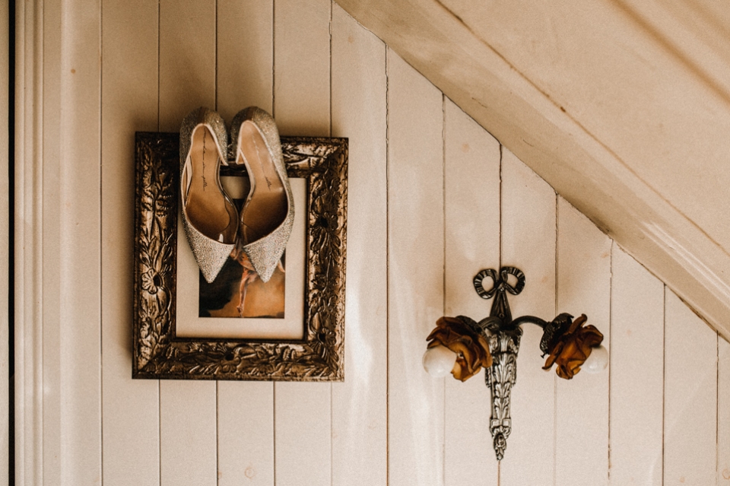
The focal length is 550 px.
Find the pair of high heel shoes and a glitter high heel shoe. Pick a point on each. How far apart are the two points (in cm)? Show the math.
Pair of high heel shoes: at (218, 207), depth ≈ 72.0 cm
Glitter high heel shoe: at (206, 191), depth ≈ 71.3 cm
Difference in the image plane ≈ 2.5 cm
Depth difference = 72.0 − 71.3 = 0.7 cm
Straight-line distance = √(difference in the image plane² + depth difference²) = √(2.5² + 0.7²) = 2.6 cm
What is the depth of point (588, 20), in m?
0.446
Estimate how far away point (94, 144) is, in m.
0.741
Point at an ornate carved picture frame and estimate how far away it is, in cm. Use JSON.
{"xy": [164, 274], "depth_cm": 73.2}
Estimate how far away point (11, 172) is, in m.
0.732
